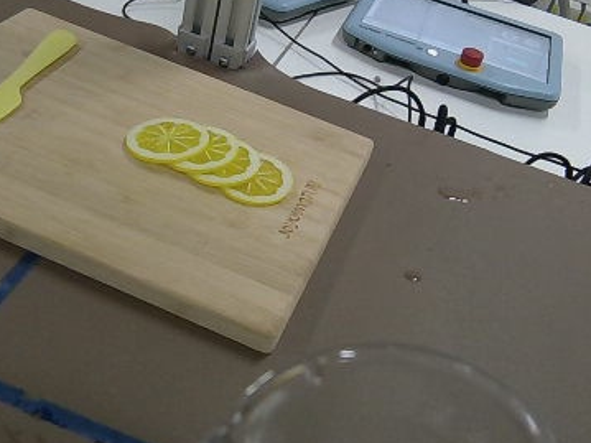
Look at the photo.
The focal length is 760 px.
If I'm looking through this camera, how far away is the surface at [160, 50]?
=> About 67.5 cm
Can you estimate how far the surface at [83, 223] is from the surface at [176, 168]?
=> About 8.2 cm
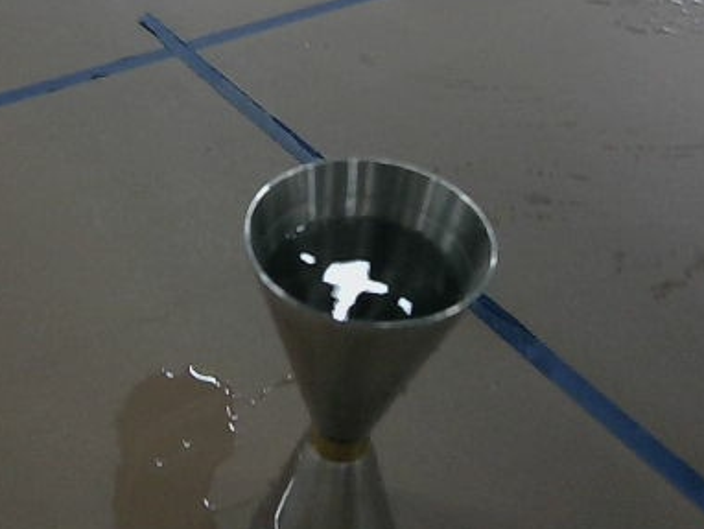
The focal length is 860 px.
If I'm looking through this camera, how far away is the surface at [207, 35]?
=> About 44.3 cm
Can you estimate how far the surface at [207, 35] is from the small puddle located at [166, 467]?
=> About 26.0 cm
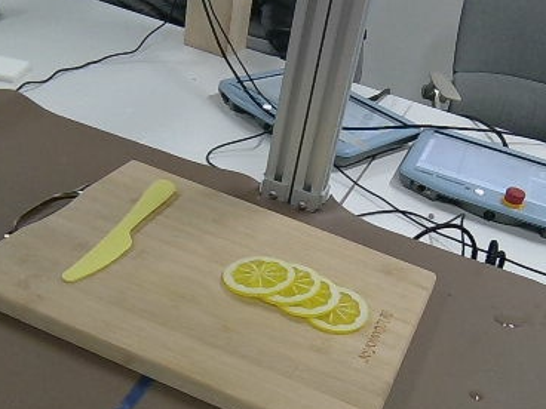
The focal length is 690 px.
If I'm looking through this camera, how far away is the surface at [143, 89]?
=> About 119.2 cm
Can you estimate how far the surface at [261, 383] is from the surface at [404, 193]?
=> About 59.5 cm
